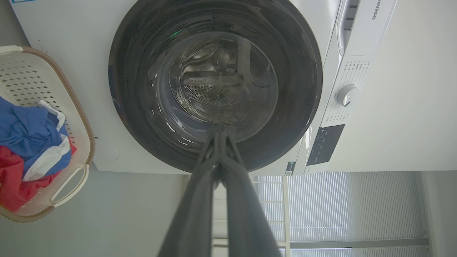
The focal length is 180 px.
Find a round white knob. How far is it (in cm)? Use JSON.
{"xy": [348, 97], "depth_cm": 44.6}
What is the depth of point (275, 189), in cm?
174.6
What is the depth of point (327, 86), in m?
0.434
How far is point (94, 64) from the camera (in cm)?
41.5
